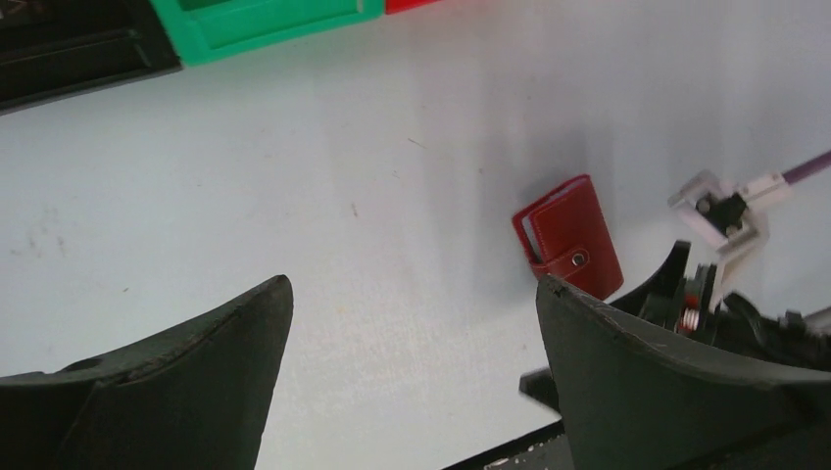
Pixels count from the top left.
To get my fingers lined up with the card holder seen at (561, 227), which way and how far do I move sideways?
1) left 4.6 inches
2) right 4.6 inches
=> 2
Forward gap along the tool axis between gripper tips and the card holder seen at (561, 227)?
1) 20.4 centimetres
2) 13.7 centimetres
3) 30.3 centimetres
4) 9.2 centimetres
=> 2
